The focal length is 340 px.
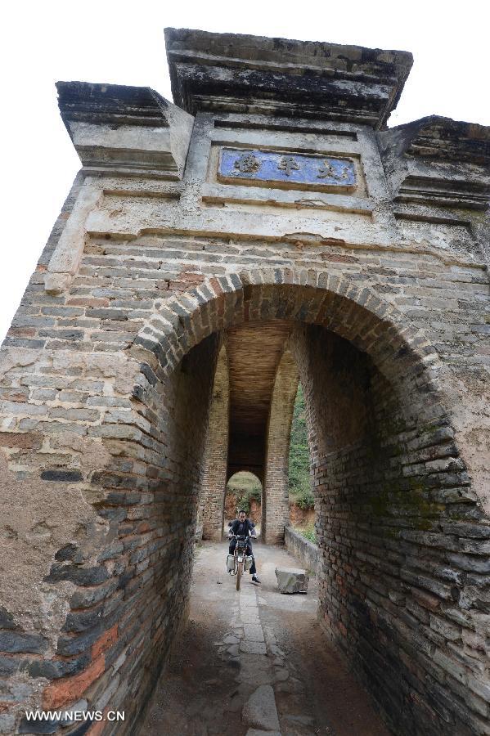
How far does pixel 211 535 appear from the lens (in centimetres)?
1162

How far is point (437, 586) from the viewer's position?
86.2 inches

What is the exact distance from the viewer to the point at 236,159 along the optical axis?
3254mm

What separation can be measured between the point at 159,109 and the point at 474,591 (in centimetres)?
434

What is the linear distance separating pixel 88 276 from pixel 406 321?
7.94 feet

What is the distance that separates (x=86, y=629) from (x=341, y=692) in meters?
2.99

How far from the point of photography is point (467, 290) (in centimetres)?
278

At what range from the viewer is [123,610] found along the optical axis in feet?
6.74

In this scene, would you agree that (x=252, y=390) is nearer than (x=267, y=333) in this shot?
No

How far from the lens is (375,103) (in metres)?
3.57

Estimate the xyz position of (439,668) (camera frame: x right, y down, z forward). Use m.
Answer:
(1.24, 1.91, 2.14)

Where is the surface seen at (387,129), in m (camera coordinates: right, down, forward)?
(1.53, -2.56, 3.61)

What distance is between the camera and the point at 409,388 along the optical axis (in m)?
2.57

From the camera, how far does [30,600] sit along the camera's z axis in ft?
5.26

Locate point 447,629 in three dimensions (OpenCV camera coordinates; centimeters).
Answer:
(126, 162, 209)

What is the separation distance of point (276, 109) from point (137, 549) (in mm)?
4233

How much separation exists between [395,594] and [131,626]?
2.04 meters

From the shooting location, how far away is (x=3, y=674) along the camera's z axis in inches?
59.4

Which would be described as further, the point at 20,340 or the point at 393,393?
the point at 393,393

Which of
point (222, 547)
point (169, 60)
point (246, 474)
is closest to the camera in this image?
point (169, 60)

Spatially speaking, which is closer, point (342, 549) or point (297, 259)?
point (297, 259)

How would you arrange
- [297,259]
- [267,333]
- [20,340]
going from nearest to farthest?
1. [20,340]
2. [297,259]
3. [267,333]

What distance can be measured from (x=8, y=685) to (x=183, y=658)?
2859 millimetres
